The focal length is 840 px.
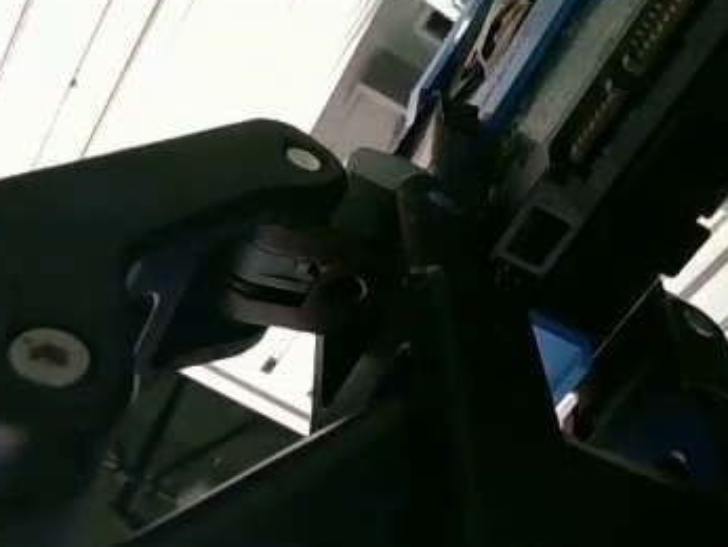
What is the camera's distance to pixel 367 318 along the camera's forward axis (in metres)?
0.113

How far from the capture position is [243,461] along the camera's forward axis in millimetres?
1877

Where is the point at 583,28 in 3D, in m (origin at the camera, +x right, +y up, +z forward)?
(0.033, 0.037, 0.122)

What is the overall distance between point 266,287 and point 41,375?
0.041 meters

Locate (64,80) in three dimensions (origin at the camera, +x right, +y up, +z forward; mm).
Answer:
(-182, 119, 532)

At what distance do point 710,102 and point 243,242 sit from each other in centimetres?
6.1

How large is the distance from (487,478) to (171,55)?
480 millimetres

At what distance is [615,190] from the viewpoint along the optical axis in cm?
10.8

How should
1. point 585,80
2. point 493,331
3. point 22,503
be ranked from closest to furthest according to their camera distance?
point 22,503, point 493,331, point 585,80

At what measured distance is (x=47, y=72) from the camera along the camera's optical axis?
20.89 inches

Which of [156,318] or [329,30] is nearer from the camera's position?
[156,318]

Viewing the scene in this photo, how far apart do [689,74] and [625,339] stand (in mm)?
43

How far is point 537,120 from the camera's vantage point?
0.124 m

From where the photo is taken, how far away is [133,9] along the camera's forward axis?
49.8 centimetres

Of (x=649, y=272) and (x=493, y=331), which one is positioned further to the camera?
(x=649, y=272)

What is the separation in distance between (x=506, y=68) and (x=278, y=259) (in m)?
0.064

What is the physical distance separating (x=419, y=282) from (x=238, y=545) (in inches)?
1.55

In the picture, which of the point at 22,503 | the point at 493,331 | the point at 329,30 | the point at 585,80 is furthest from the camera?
the point at 329,30

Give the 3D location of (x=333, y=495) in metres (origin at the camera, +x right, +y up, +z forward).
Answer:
(-0.002, -0.019, 0.073)

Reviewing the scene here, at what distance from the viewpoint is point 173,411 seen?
5.599ft

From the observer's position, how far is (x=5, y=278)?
0.077 metres

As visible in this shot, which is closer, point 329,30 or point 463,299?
point 463,299

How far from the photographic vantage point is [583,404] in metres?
0.124
